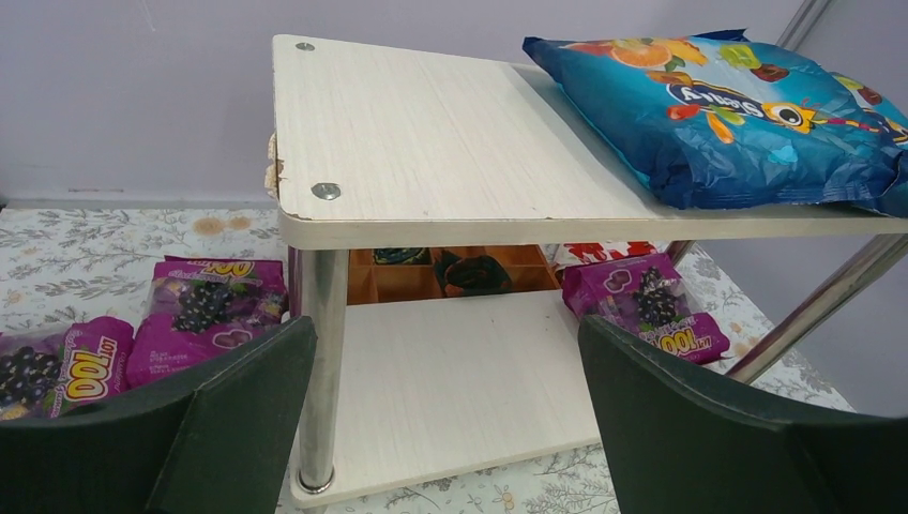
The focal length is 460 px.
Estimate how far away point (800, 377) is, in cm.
68.8
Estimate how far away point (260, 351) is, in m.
0.107
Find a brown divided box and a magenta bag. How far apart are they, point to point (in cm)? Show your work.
Brown divided box: at (382, 283), depth ≈ 59.1 cm
Magenta bag: at (629, 289), depth ≈ 53.8 cm
Offset in the image plane ≈ 29.6 cm
Depth offset = 59.1 − 53.8 = 5.3 cm
Straight-line distance = √(offset in the image plane² + depth offset²) = √(29.6² + 5.3²) = 30.1 cm
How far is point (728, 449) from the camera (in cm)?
7.0
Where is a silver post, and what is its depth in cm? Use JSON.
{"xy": [883, 251], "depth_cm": 38.0}
